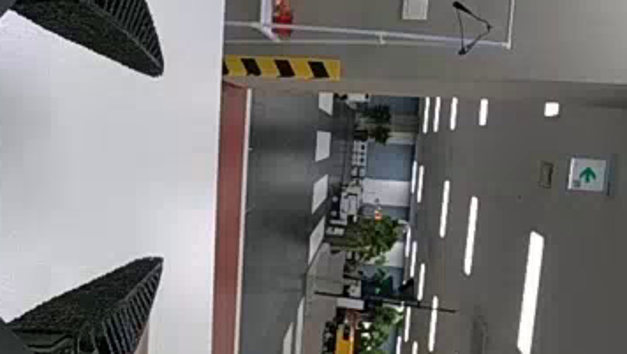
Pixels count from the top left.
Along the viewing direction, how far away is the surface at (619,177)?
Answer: Looks like 263.5 centimetres.
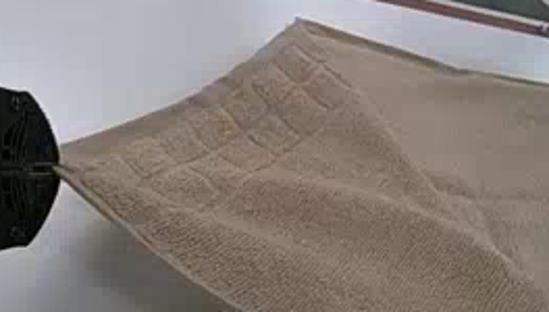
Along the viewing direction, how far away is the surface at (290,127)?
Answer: Looks like 33.6 centimetres.
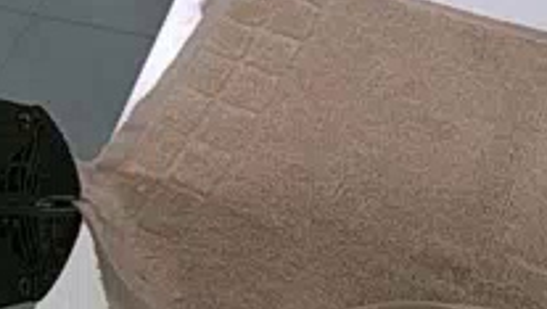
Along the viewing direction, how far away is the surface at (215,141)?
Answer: Looks like 32.9 centimetres.
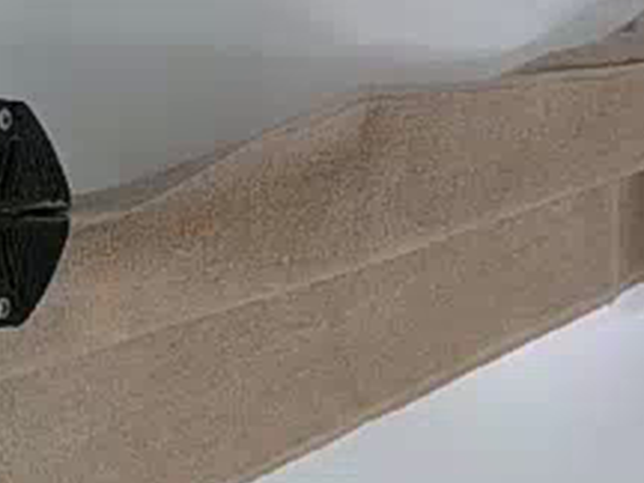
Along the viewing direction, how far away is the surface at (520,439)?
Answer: Looks like 46.7 centimetres.
